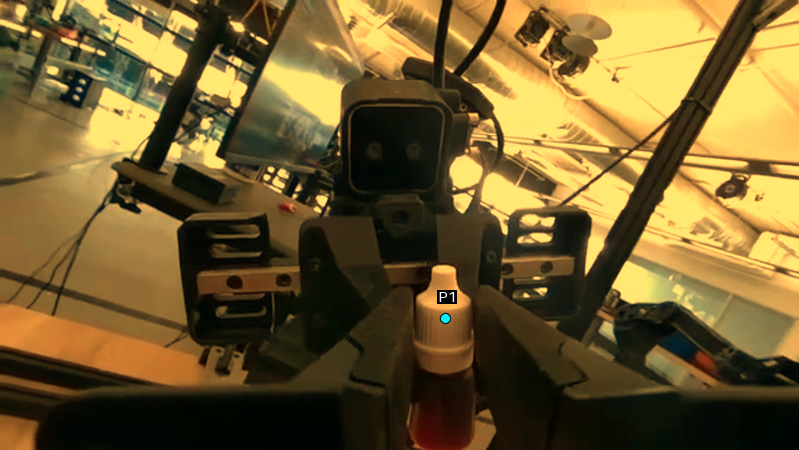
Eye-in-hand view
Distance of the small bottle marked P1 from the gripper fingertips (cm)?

Around 1.2 centimetres.

